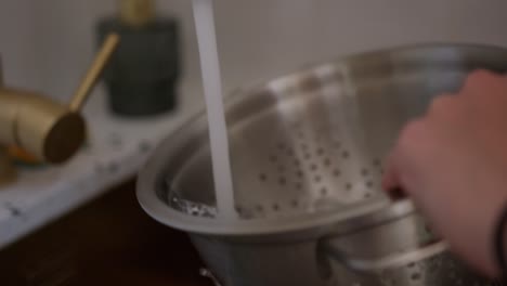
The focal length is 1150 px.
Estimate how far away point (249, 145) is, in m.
0.803
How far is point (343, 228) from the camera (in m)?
0.636
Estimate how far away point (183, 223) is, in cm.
66.0
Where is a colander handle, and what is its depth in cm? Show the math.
Pixel: (386, 259)
Edges: (329, 256), (446, 248)
Span in the image = √((446 - 329)² + (256 - 248)²) = 117 px
Physical span ≈ 6.6 cm
Distance = focal length × physical span / span in the image = 1150 × 6.6 / 117 = 64.9 cm
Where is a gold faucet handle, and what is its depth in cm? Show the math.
Pixel: (94, 72)
Edges: (72, 111), (116, 34)
Span in the image = √((116 - 72)² + (111 - 34)²) = 89 px
Physical span ≈ 6.8 cm
Distance = focal length × physical span / span in the image = 1150 × 6.8 / 89 = 87.9 cm
